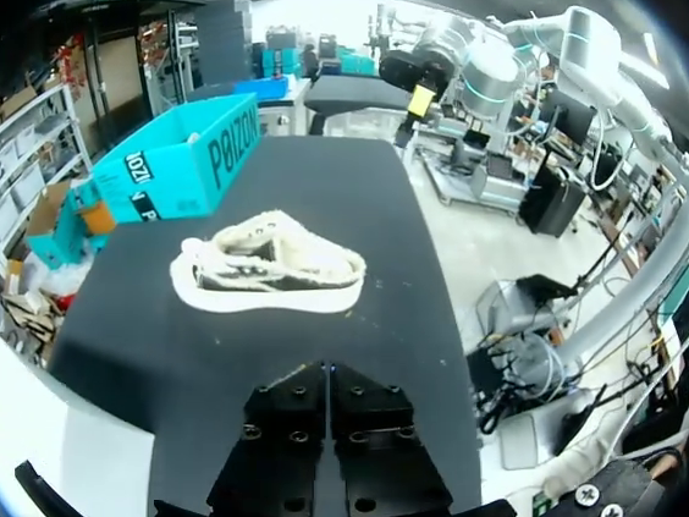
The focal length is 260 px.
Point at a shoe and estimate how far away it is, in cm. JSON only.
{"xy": [218, 274], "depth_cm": 28.7}
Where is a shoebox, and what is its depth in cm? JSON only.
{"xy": [175, 168], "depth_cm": 36.7}
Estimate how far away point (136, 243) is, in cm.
41.2
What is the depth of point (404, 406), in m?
0.074
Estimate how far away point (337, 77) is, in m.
1.745
